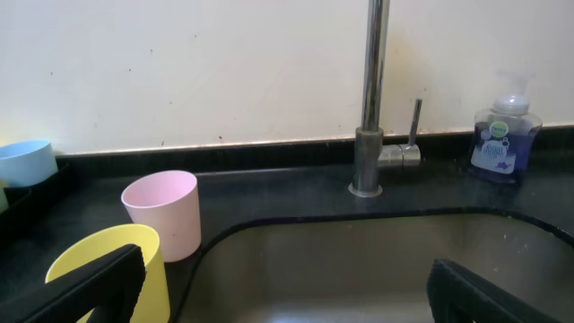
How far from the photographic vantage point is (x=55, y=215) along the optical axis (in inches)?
16.24

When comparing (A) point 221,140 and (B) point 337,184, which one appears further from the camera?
(A) point 221,140

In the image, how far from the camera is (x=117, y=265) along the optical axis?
0.084m

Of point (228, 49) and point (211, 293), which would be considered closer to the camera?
point (211, 293)

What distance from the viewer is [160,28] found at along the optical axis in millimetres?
429

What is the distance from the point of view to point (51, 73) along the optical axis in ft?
1.483

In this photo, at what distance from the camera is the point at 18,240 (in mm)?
367

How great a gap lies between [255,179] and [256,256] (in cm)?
13.2

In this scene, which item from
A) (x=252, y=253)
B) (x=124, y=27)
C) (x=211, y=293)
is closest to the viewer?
(x=211, y=293)

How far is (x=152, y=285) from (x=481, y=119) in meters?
0.478

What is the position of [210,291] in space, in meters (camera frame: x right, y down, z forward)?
(-0.086, 0.145, 0.336)

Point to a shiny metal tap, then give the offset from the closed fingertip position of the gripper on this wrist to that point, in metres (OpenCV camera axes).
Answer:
(369, 90), offset (0.106, -0.128, 0.271)

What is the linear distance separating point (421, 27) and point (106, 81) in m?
0.494

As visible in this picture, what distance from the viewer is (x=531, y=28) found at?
44.8cm

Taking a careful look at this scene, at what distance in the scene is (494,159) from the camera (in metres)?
0.429

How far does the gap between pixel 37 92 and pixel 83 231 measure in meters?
0.255

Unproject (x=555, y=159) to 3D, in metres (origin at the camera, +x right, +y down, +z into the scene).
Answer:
(0.460, -0.009, 0.497)

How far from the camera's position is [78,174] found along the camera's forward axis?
0.497 m
